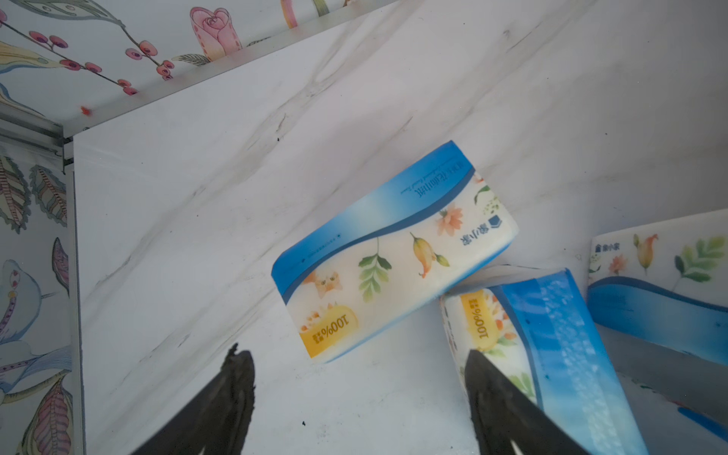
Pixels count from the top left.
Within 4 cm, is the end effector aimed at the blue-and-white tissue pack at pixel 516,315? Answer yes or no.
no
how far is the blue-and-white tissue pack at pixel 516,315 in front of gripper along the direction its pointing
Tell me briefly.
That'd be 3.3 cm.
